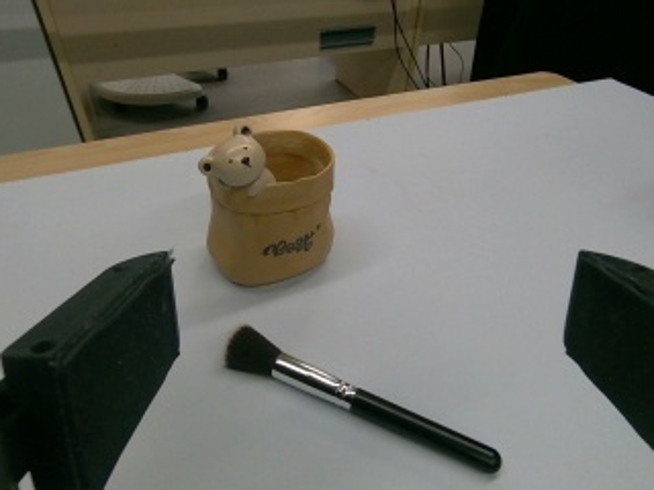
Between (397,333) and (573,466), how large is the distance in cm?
10.7

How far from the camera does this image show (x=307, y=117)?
0.532 metres

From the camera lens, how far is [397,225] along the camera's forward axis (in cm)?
34.7

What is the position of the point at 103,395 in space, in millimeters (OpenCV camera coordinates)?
(-35, 23, 68)

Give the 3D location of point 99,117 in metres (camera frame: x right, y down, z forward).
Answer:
(-0.935, -0.524, 1.796)

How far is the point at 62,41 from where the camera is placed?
118.8 cm

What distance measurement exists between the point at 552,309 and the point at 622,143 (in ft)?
0.980

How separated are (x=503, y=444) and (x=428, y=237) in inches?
6.26

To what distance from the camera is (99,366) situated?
0.219 feet

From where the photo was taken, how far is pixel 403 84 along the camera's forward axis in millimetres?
1780

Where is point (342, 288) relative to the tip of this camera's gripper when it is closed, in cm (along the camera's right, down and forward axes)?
(0.0, 2.3, 17.9)

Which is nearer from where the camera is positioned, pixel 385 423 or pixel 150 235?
pixel 385 423

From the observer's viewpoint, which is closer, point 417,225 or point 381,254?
point 381,254

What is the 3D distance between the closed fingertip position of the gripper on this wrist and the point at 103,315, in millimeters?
63

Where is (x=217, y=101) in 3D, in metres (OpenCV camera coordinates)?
(-0.487, -0.642, 1.960)

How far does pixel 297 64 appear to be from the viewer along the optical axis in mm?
2375

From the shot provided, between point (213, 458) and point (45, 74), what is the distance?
1.340m

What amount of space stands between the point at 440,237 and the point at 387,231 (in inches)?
1.59

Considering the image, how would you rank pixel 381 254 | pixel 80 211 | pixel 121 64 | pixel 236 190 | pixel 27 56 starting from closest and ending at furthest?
pixel 236 190, pixel 381 254, pixel 80 211, pixel 27 56, pixel 121 64

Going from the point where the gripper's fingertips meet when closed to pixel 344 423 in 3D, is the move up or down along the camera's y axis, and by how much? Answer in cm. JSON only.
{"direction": "down", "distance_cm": 8.3}

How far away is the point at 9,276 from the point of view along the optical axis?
0.287 m

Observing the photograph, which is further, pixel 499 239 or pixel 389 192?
pixel 389 192

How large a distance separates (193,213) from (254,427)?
18.8cm

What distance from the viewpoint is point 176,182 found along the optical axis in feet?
1.248

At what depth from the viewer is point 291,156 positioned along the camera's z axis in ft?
0.987

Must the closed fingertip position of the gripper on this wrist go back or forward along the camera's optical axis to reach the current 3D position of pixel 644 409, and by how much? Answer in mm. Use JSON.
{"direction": "back", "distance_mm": 38}

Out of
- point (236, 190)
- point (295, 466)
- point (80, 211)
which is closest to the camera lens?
point (295, 466)
